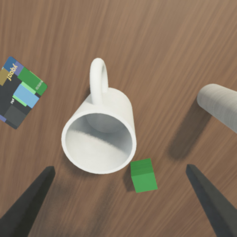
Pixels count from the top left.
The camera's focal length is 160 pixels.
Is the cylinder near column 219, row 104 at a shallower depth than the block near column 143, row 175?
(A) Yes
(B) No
A
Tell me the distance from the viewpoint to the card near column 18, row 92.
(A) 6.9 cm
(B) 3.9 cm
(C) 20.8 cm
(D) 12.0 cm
C
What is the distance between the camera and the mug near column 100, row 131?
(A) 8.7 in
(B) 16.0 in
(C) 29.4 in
A
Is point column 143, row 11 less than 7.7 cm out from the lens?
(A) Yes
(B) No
B
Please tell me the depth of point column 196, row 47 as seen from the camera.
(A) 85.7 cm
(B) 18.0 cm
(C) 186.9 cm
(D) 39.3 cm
B
